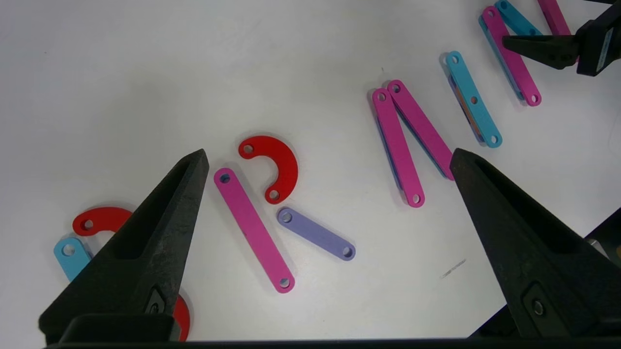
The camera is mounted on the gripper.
### Camera-to-pixel (94,28) range, in cm?
approx. 28.1 cm

### Checking: how far is pixel (508,256) from my camera right now, in cm?
approx. 9.0 cm

### Work out how far pixel (346,241) is from the camera's viewpoint. Answer in cm.
approx. 31.4 cm

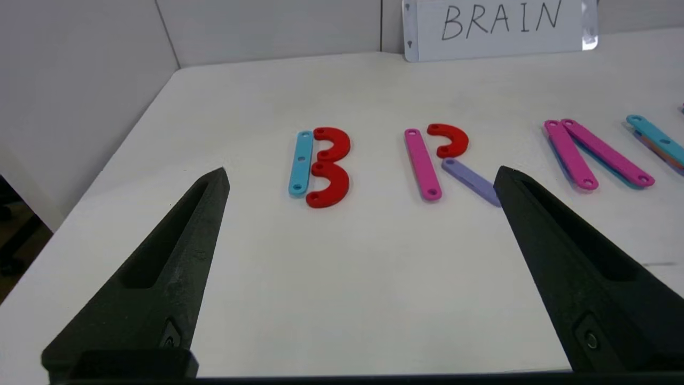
### Camera-to-pixel (459,79) range, in cm?
approx. 53.7 cm

### Checking: how far is pixel (232,322) from my camera right now, in cm?
approx. 27.0 cm

### Work out how far pixel (475,86) is from the camera's viewpoint. Answer in cm.
approx. 51.8 cm

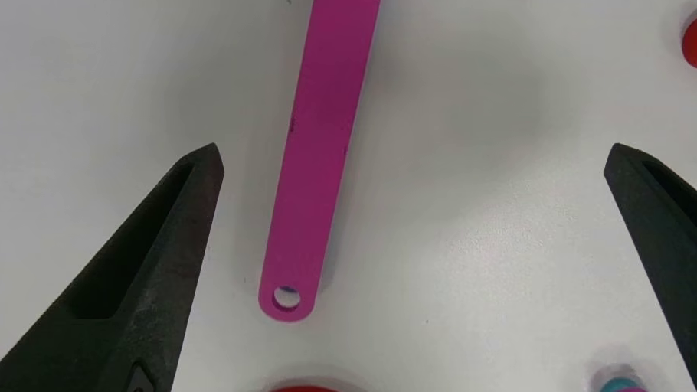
### Camera-to-pixel (34,63) range, in cm?
approx. 17.1 cm

### Checking: how far is pixel (402,133) from my camera right now, in cm?
approx. 16.9 cm

### Work out how far pixel (219,369) is from the camera's viewpoint. Answer in cm.
approx. 19.7 cm

